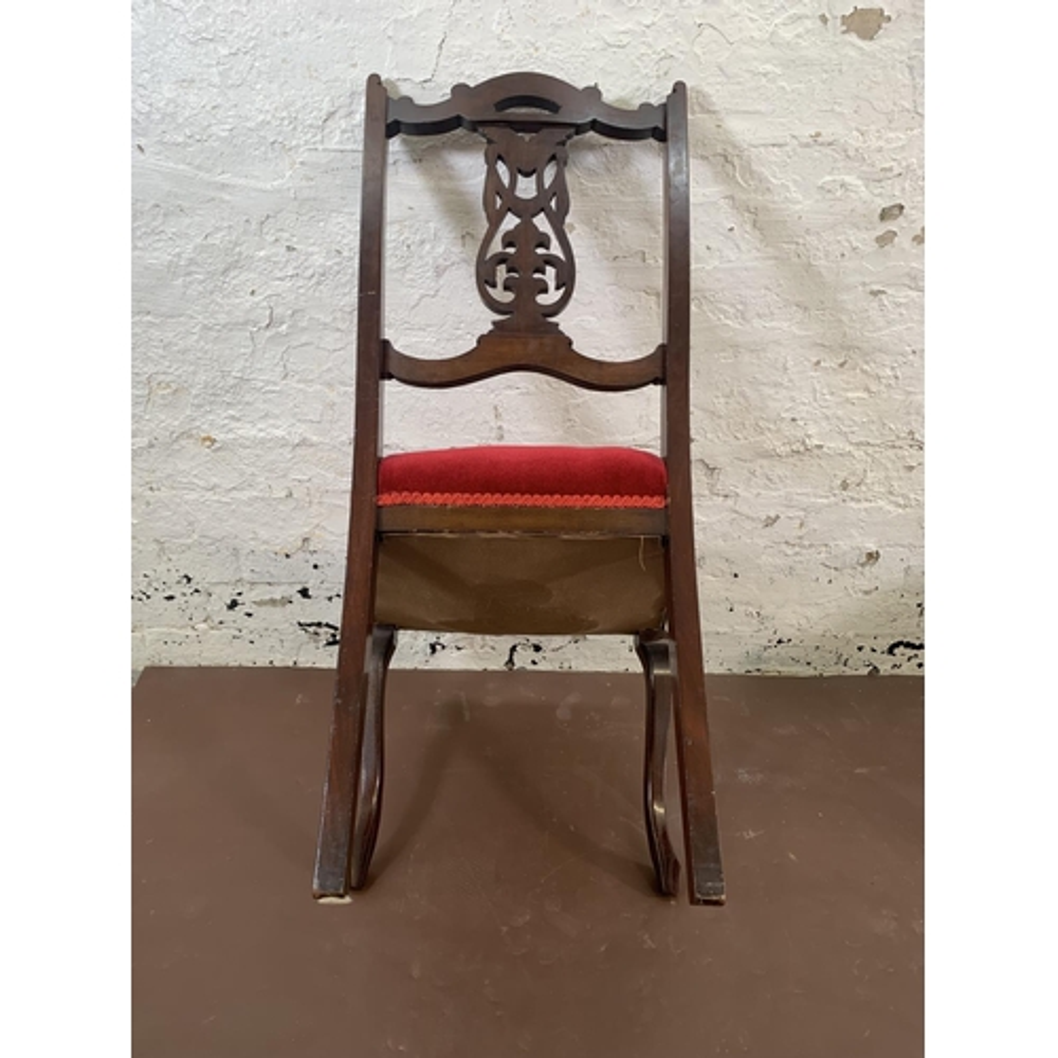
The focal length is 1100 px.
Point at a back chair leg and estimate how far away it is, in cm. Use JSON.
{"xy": [343, 762], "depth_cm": 130.5}
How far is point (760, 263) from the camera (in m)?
1.699
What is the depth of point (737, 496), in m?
1.797
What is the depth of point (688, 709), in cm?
131.6
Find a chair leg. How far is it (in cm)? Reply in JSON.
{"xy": [695, 762], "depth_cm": 130.0}
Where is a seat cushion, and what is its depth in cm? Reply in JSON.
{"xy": [523, 477], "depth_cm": 131.5}
